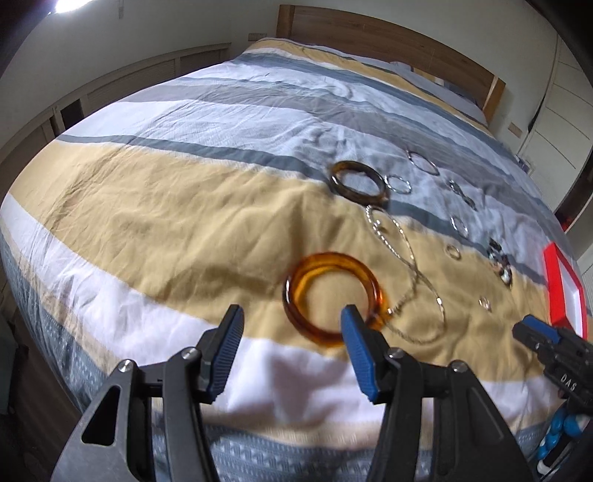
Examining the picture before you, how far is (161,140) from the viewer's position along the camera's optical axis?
10.54 inches

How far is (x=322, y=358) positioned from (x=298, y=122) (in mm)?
341

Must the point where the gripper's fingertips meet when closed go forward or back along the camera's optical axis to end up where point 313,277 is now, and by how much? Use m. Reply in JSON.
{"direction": "forward", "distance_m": 0.044}

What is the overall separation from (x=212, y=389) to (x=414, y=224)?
0.25m

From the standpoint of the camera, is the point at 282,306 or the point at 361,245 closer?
the point at 282,306

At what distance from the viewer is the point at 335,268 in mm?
180

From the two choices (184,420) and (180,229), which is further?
(180,229)

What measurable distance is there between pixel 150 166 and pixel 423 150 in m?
0.48

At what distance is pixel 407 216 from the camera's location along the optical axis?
0.24 meters

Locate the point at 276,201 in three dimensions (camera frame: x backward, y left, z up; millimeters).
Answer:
(-209, 16, 45)

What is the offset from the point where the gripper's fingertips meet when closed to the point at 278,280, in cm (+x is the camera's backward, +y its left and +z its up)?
(-4.0, 1.1, 1.2)

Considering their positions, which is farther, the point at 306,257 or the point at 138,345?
the point at 306,257

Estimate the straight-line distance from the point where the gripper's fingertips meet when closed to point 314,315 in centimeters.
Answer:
3.2

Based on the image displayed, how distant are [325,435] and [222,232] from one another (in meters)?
0.17

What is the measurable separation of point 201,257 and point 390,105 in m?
0.72

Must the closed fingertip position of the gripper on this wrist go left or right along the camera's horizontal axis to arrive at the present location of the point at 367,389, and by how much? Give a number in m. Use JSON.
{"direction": "right", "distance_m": 0.027}

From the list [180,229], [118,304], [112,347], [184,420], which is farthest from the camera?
[180,229]

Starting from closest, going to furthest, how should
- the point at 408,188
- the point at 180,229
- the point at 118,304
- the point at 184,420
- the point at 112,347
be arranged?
the point at 184,420
the point at 112,347
the point at 118,304
the point at 180,229
the point at 408,188

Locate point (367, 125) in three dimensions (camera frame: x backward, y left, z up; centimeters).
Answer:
(-38.4, -14.6, 24.4)

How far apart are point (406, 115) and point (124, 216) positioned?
27.54 inches

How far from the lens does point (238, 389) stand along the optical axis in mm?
114

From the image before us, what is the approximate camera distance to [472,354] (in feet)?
0.47

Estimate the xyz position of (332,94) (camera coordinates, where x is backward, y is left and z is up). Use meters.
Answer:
(-0.511, -0.106, 0.423)

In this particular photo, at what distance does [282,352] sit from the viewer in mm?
134

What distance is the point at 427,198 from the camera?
26.7 cm

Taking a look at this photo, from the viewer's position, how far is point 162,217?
18.7cm

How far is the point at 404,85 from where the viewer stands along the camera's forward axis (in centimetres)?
93.4
